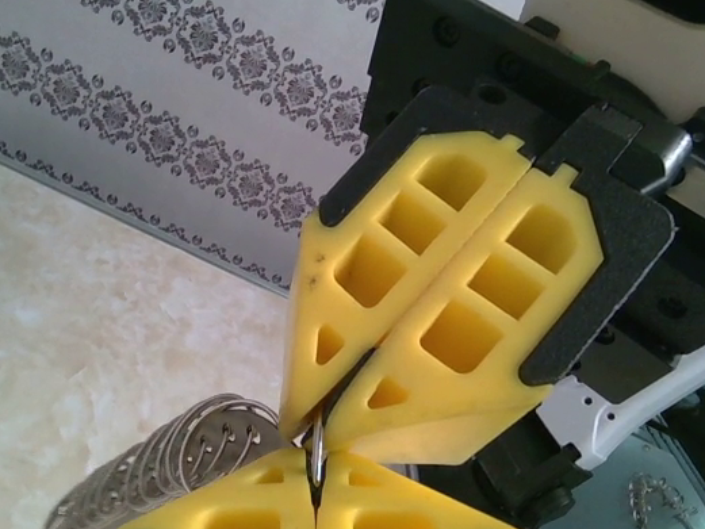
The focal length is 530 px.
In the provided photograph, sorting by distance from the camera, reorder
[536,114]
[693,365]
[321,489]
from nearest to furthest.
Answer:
[321,489] → [536,114] → [693,365]

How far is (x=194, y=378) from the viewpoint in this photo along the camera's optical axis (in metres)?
0.469

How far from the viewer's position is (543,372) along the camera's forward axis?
0.282 feet

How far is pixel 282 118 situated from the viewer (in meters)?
0.620

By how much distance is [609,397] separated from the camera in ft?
0.473

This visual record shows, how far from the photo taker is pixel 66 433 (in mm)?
363

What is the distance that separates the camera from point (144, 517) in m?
0.065

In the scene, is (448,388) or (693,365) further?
(693,365)

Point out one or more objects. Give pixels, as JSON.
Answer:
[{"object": "keyring", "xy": [314, 453]}]

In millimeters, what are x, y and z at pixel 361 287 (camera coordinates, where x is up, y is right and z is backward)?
(-4, 2, -100)

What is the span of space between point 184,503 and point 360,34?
57.9 cm

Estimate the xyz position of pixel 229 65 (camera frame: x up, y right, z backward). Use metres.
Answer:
(0.220, -0.137, -0.589)

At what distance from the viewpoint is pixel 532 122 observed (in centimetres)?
10.8

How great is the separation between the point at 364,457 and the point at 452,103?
6.9 centimetres

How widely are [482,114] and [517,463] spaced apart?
0.383 m

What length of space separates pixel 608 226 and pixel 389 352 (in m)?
0.044

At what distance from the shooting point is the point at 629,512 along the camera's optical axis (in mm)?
678

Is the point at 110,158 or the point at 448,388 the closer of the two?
the point at 448,388
